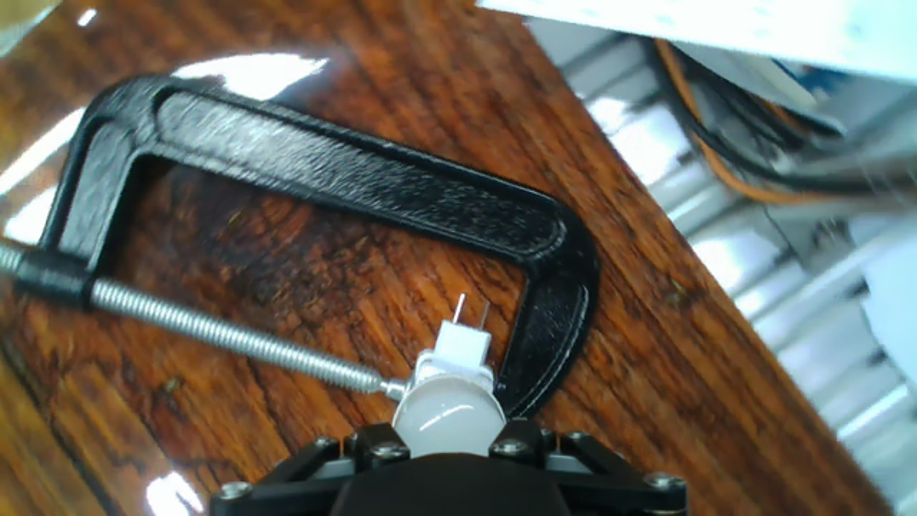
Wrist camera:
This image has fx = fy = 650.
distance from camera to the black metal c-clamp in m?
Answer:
0.354
